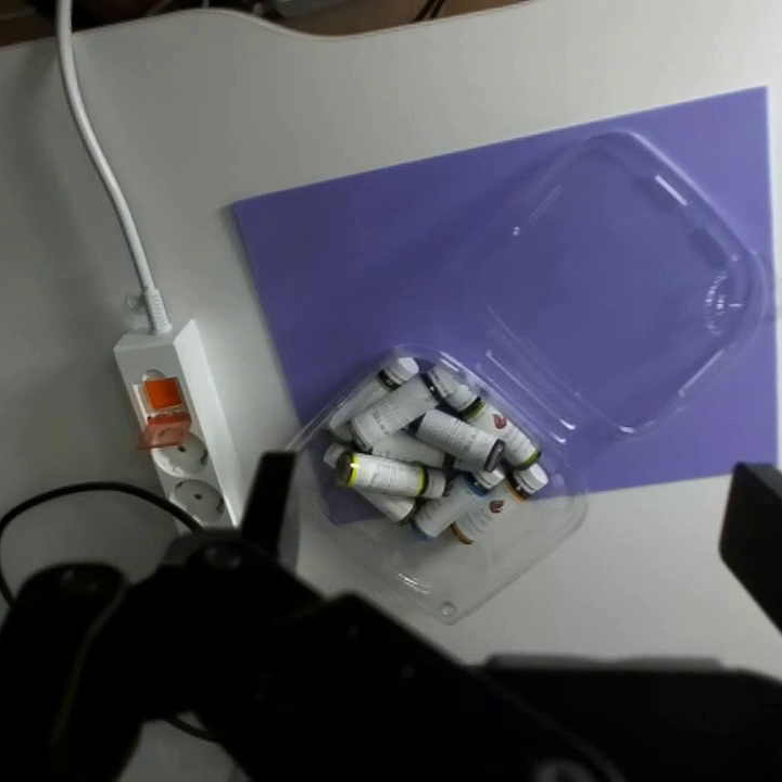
(1) The power strip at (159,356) doesn't move. Which way, right or left, does the lid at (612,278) need to travel in the image to reach it?
(A) left (B) right
Solution: A
(2) With an aperture of 0.1 m, is the gripper wide enough for the lid?
(A) Yes (B) No
Solution: B
